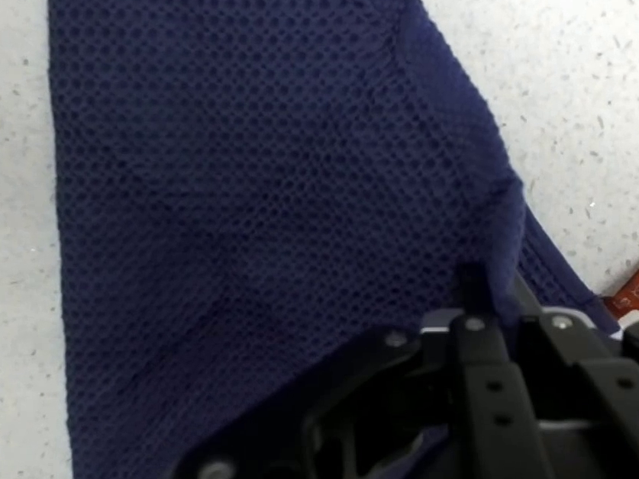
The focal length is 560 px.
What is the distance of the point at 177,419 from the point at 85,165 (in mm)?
103

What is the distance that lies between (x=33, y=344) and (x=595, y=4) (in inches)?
10.76

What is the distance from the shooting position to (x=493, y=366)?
101mm

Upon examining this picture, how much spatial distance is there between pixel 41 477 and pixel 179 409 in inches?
4.38

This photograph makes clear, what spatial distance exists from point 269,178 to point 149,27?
65 millimetres

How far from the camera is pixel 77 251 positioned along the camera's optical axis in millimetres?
221

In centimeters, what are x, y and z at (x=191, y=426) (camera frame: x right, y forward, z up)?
(-5.0, 22.6, -7.4)

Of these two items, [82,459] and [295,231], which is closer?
[295,231]

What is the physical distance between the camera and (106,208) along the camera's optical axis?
21.7cm

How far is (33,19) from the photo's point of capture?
0.237 meters

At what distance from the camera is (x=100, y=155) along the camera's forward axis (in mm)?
215

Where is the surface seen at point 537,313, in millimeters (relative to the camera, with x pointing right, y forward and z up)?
(52, 129, -18)

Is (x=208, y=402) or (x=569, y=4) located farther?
(x=208, y=402)

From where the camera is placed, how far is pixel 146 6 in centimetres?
20.0

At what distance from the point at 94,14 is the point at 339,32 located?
87 mm

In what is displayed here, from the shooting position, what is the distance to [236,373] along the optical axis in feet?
0.726

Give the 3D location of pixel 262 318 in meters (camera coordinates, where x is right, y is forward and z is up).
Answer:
(-0.021, 0.213, -0.030)

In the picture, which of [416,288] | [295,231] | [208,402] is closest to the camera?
[416,288]

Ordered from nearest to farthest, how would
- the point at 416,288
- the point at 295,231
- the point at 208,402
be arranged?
the point at 416,288, the point at 295,231, the point at 208,402

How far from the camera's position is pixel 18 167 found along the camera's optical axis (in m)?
0.253

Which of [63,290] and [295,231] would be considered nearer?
[295,231]

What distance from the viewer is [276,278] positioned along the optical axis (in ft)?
0.680

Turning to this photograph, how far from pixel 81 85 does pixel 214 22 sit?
5.5 centimetres
